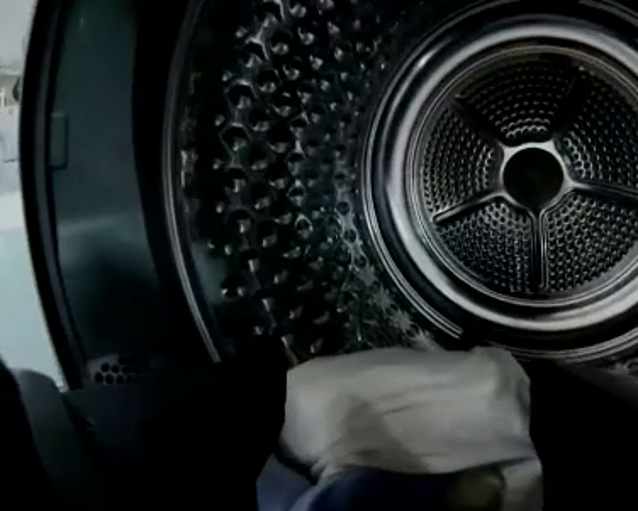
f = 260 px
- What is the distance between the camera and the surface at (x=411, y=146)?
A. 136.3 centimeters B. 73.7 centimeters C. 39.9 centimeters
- C
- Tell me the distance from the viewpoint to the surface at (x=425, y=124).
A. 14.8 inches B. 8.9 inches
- A
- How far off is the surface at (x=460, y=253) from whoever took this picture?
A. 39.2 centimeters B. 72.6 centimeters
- A
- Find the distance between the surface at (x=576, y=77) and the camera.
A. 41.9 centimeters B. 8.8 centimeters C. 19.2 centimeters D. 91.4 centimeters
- C
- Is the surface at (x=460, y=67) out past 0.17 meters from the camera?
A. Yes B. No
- A
